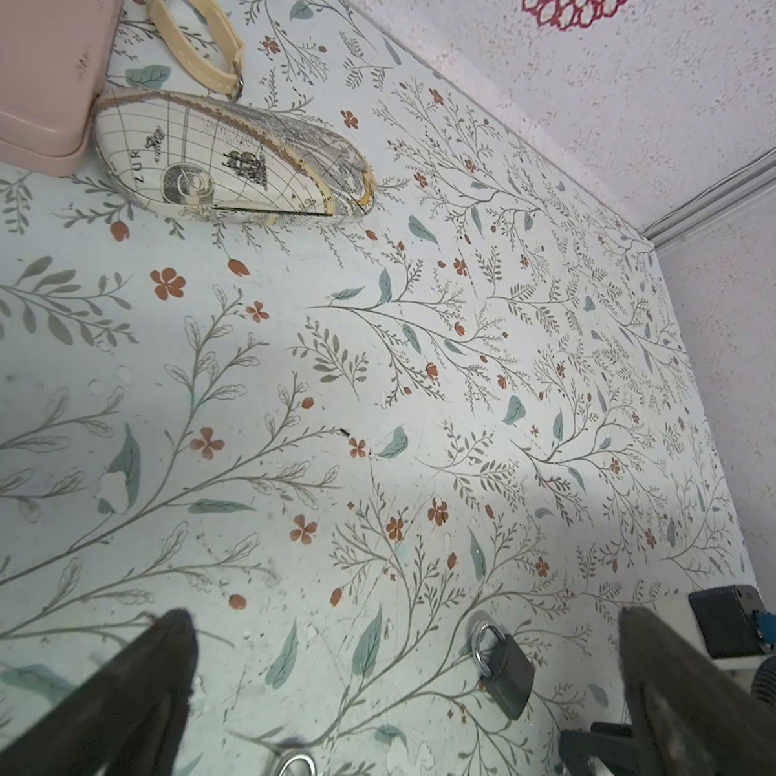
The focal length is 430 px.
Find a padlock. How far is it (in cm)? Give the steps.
Location: (505, 674)
Edges: (480, 684), (519, 648)
Apparent size = √((519 - 480)² + (684 - 648)²) = 53 px
Real size ≈ 3.1 cm
Distance from the camera = focal length · real size / apparent size = 430 · 3.1 / 53 = 25.2 cm
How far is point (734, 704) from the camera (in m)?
0.064
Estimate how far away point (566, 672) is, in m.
0.307
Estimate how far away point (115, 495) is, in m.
0.180
